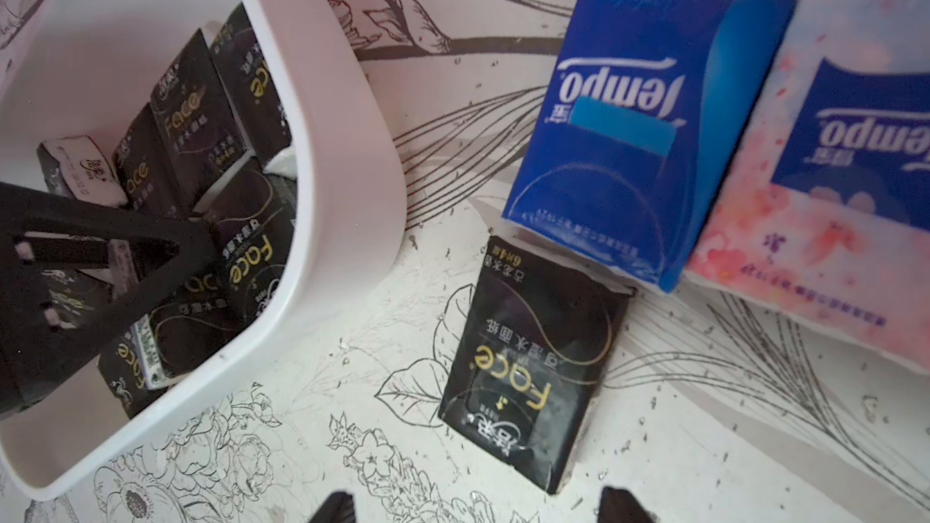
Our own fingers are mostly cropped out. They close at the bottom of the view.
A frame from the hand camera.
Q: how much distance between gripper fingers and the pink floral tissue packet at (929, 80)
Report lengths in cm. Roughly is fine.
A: 12
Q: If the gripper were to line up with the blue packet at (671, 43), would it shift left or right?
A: right
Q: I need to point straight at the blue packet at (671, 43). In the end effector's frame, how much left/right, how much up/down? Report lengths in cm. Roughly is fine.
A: right by 5, then up by 8
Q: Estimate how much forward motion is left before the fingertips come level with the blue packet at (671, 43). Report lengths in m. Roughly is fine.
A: 0.06
